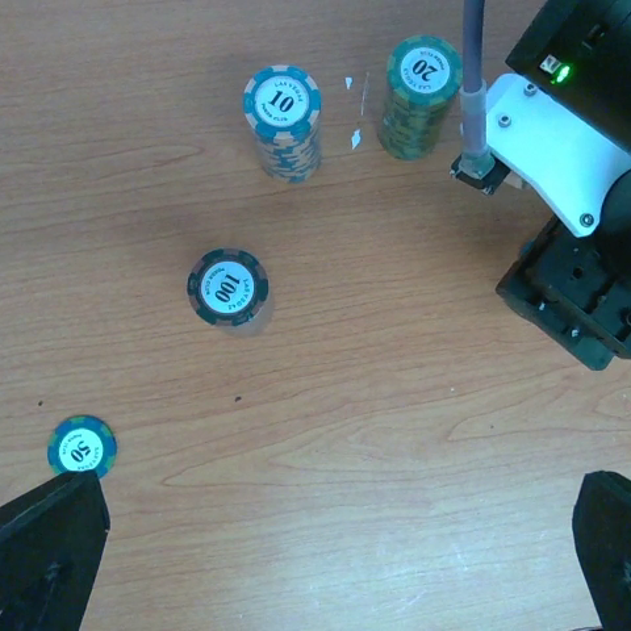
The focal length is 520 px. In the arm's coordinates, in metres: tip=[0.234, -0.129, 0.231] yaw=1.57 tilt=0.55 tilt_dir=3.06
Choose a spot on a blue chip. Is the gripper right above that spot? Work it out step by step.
Blue chip: at (83, 443)
Where the gripper would land: (323, 416)
Gap right in the image ~ -0.142 m
Gap up in the image ~ -0.016 m
Image right, in the arm's axes = (cos(yaw), sin(yaw)) = (cos(1.57), sin(1.57)) = (0.001, 1.000)
Image up, in the arm's axes = (-sin(yaw), cos(yaw)) = (-1.000, 0.001)
Move = gap right * image right + gap up * image up = -0.142 * (0.001, 1.000) + (-0.016) * (-1.000, 0.001) = (0.016, -0.142) m
New position = tip + move = (0.234, -0.129) + (0.016, -0.142) = (0.250, -0.271) m
Distance to move = sqrt(0.016**2 + (-0.142)**2) = 0.143 m
Lined up (within 0.02 m)? 0.143 >= 0.02, so no
